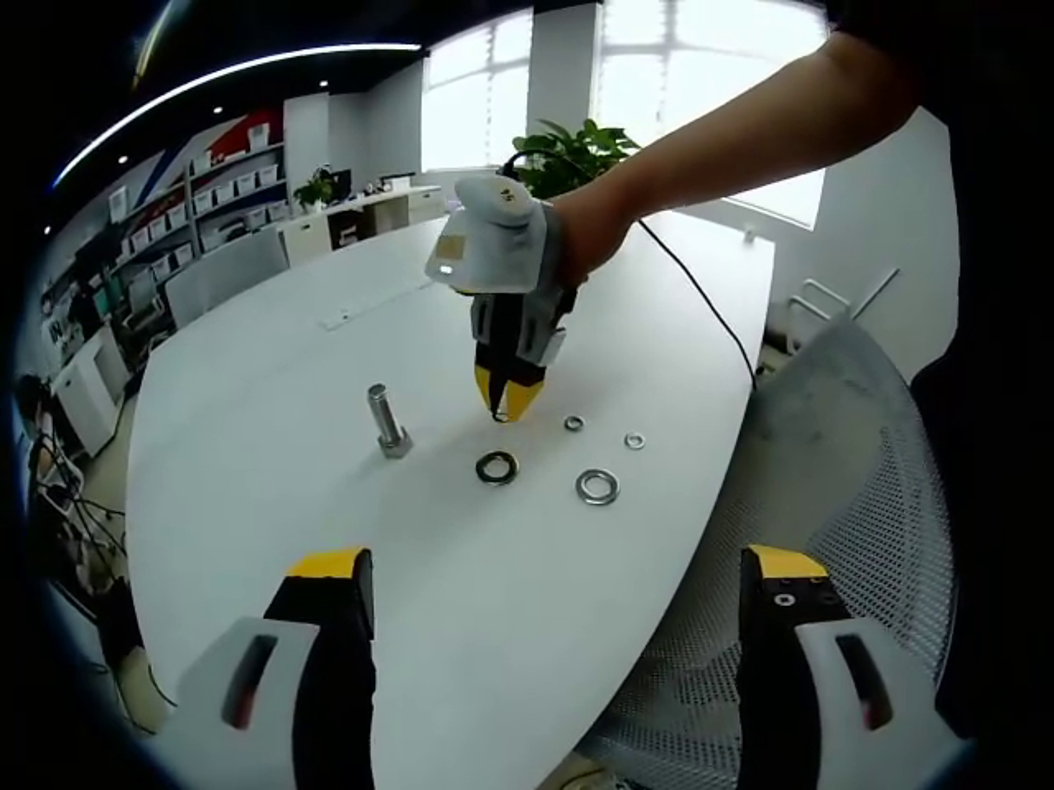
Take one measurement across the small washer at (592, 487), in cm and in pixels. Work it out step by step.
Real size ≈ 3.6 cm
Edge pixels: (575, 487), (620, 487)
Size in the image = 620 - 575 = 45 px
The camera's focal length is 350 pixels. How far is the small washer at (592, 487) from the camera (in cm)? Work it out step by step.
Depth = focal length · real size / size in the image = 350 · 3.6 / 45 = 28.0 cm
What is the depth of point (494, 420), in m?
0.322
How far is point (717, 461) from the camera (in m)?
0.295
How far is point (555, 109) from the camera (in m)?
2.111
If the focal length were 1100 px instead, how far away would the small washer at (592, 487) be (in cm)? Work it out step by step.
Depth = focal length · real size / size in the image = 1100 · 3.6 / 45 = 88.0 cm
